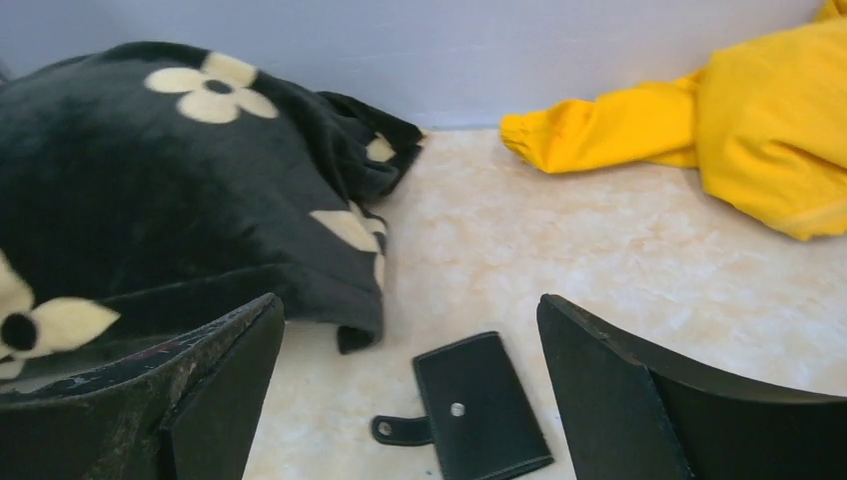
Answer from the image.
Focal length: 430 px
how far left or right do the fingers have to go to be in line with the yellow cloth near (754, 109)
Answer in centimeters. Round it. Probably 29 cm to the right.
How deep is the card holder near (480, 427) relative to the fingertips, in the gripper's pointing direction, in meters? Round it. About 0.02 m.
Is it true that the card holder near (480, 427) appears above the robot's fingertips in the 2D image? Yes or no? No.
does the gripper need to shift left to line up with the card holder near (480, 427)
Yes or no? No.
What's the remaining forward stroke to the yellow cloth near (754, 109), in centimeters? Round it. Approx. 25 cm.
